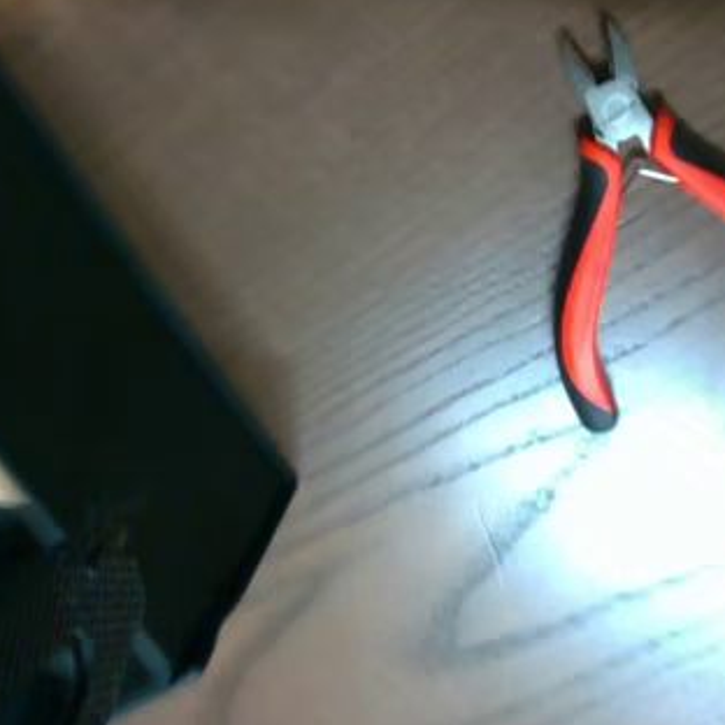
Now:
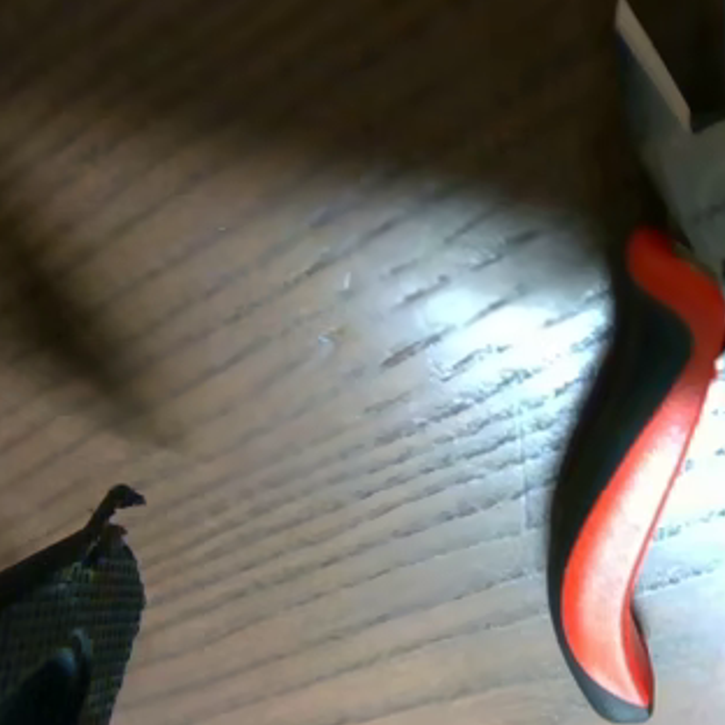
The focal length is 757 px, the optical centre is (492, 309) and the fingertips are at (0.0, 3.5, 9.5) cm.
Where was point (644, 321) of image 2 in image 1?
[585, 177]
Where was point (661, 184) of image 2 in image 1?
[587, 109]
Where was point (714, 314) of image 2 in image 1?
[613, 166]
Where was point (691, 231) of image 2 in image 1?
[602, 128]
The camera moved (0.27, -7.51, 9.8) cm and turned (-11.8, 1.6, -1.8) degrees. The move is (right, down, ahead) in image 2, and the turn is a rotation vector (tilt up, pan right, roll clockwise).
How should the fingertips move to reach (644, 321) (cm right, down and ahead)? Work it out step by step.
In image 1: (585, 177)
Lens distortion: small
With the camera's turn undone = (585, 177) rotated by (11.8, -1.6, 1.8) degrees = (575, 12)
Parallax in y = 12 - 321 = -309 px
Pixels from centre = 12 - 309 = -297 px
Depth = (focal length * move down - pixels from centre * move ahead) / parallax = (757 * (-7.51) - (-297) * 9.8) / (-309) = (-5685.07 - (-2910.6)) / (-309) = -2774.47 / (-309) = 9.0 cm
Right of the camera = (x - centre x) * depth / focal length = (644 - 492) * 9.0 / 757 = 1.8 cm
Down from the camera = (y - centre y) * depth / focal length = (321 - 309) * 9.0 / 757 = 0.1 cm
From the fingertips = (right, down, depth) - fingertips = (1.8, 0.1, 9.0) - (0.0, 3.5, 9.5) = (1.8, -3.4, -0.5) cm
Between the fingers? no
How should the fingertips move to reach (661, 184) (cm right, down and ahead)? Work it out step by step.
In image 1: (587, 109)
Lens distortion: small
With the camera's turn undone = (587, 109) rotated by (11.8, -1.6, 1.8) degrees = (582, -66)
Parallax in y = -66 - 184 = -250 px
Pixels from centre = -66 - 309 = -375 px
Depth = (focal length * move down - pixels from centre * move ahead) / parallax = (757 * (-7.51) - (-375) * 9.8) / (-250) = (-5685.07 - (-3675)) / (-250) = -2010.07 / (-250) = 8.0 cm
Right of the camera = (x - centre x) * depth / focal length = (661 - 492) * 8.0 / 757 = 1.8 cm
Down from the camera = (y - centre y) * depth / focal length = (184 - 309) * 8.0 / 757 = -1.3 cm
From the fingertips = (right, down, depth) - fingertips = (1.8, -1.3, 8.0) - (0.0, 3.5, 9.5) = (1.8, -4.8, -1.5) cm
Between the fingers? no
